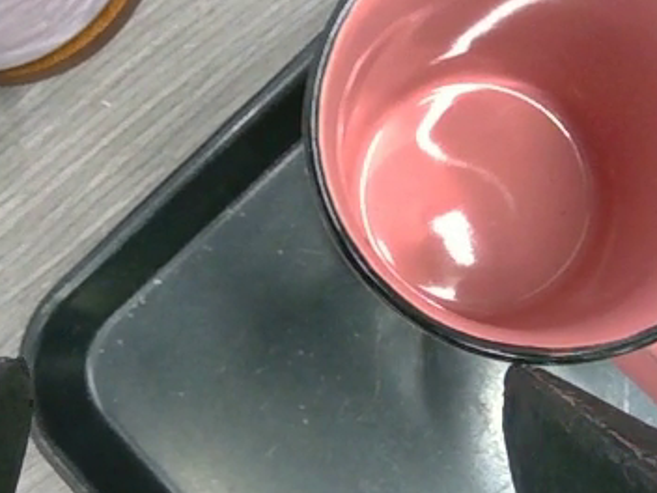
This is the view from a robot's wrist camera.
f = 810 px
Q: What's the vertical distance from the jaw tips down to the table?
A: The tips are 4.6in up.
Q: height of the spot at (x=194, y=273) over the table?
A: It's 0.0in up.
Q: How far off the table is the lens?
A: The camera is at 10.5in.
